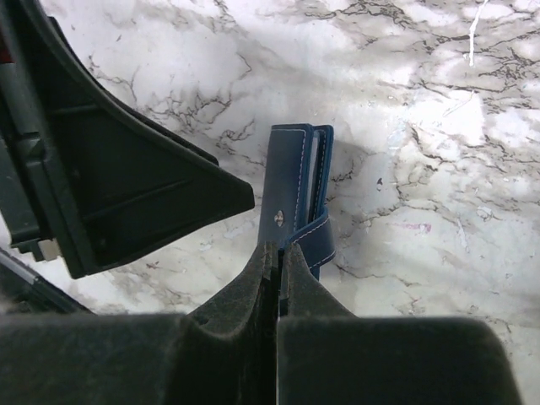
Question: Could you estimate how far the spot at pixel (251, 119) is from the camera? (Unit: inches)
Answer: About 10.2 in from the camera.

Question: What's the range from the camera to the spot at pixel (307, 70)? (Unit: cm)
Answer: Somewhere near 23.7 cm.

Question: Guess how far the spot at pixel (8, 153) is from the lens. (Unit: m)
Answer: 0.136 m or so.

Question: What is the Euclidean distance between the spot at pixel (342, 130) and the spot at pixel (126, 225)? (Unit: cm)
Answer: Roughly 14.0 cm.

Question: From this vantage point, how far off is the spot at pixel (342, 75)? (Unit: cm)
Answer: Its depth is about 22.8 cm.

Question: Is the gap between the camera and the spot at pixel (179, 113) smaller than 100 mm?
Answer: No

